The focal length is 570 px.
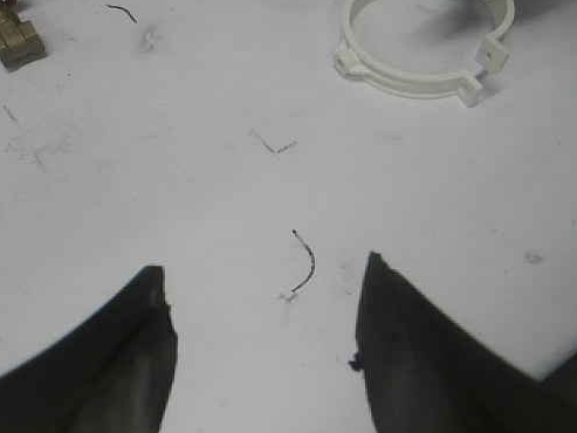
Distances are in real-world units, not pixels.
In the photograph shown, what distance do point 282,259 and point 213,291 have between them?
0.047 m

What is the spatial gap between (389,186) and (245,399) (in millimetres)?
165

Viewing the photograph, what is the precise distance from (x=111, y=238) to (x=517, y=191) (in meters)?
0.268

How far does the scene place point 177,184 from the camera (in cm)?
38.7

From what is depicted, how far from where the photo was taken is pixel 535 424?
0.230 feet

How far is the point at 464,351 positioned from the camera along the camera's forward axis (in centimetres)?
8.8

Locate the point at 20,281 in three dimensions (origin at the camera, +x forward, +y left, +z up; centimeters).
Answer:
(35.3, 16.4, -4.0)

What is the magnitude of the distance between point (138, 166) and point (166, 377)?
0.297 m

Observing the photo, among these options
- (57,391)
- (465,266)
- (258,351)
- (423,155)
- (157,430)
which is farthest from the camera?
(423,155)

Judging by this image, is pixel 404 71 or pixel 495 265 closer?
pixel 495 265

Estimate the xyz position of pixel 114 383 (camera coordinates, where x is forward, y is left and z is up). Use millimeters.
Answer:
(84, 25, -24)

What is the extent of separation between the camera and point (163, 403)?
0.114 metres

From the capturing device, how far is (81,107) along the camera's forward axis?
16.44 inches

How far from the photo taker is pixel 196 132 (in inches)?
16.06

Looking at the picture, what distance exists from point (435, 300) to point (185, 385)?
0.155 m

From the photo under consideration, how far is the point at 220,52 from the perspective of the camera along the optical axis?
44.5cm

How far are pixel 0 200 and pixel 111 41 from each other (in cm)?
15.6

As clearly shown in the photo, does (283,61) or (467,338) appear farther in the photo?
(283,61)

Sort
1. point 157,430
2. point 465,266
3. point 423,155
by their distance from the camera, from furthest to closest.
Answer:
point 423,155
point 465,266
point 157,430

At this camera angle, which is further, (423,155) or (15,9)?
(15,9)

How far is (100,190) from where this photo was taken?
0.384 meters

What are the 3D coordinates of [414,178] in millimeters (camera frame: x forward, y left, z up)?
(391, -86, 26)

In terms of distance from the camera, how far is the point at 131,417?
9.2 centimetres
